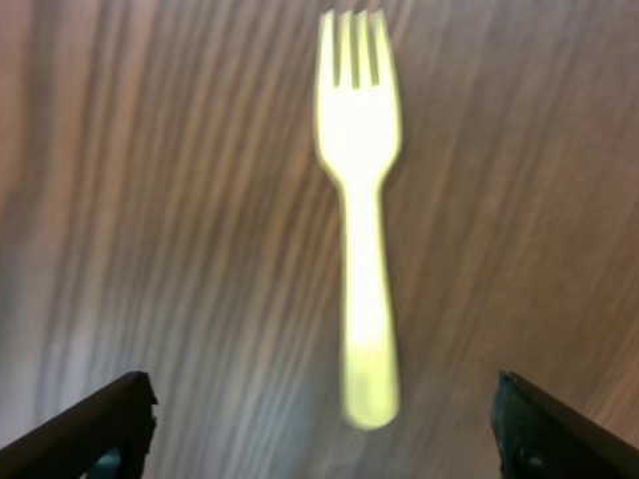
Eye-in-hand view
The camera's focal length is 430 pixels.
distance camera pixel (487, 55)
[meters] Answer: Estimated at 0.139 meters.
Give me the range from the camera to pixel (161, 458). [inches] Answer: It's 8.0 inches away.
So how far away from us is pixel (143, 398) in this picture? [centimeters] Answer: Roughly 9.2 centimeters.
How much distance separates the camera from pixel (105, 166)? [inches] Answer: Around 6.3 inches.
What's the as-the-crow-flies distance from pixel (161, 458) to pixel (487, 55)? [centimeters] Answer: My estimate is 21.8 centimeters.
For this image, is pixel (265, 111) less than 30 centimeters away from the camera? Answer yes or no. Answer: Yes
